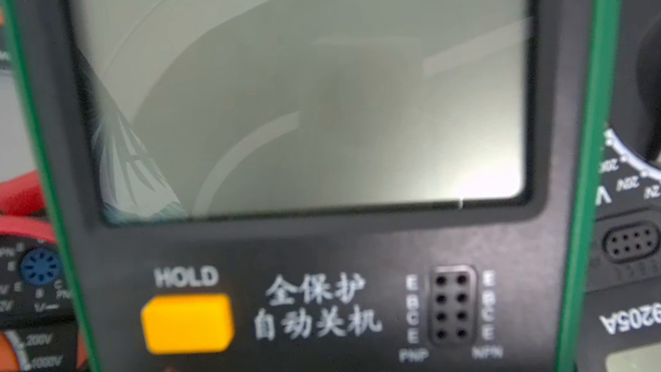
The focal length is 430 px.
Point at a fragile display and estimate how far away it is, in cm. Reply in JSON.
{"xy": [295, 64], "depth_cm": 5.6}
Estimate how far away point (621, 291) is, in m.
0.095
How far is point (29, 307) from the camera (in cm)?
10.5
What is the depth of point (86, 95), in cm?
5.8
